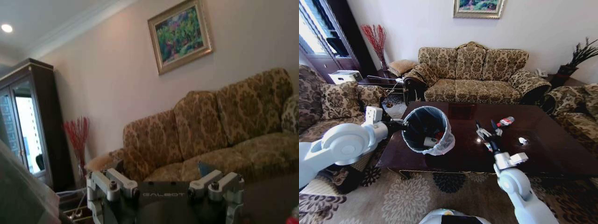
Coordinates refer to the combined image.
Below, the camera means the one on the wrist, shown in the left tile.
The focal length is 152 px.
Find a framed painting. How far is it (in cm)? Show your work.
Location: (180, 35)
Opposite edges: (152, 43), (209, 27)
Size in the image = √((209 - 152)² + (43 - 27)²) = 59 px
True size ≈ 80.5 cm
Distance = focal length × true size / size in the image = 152 × 80.5 / 59 = 207.4 cm
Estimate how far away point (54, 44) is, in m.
2.66
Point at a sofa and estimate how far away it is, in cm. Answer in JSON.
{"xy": [210, 131], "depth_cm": 174.0}
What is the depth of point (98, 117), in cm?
246.5
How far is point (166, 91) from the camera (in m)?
2.22
